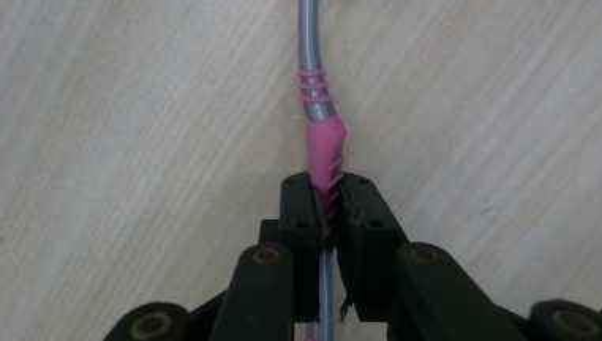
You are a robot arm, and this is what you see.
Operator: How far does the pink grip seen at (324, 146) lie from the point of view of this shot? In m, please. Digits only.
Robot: 0.084
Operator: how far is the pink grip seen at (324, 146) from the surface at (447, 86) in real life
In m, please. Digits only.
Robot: 0.049
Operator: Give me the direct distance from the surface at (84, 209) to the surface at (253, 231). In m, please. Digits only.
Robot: 0.054
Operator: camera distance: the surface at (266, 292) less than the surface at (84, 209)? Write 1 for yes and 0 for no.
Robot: 1
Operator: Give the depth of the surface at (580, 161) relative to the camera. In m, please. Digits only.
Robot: 0.112
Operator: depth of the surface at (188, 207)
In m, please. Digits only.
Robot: 0.108
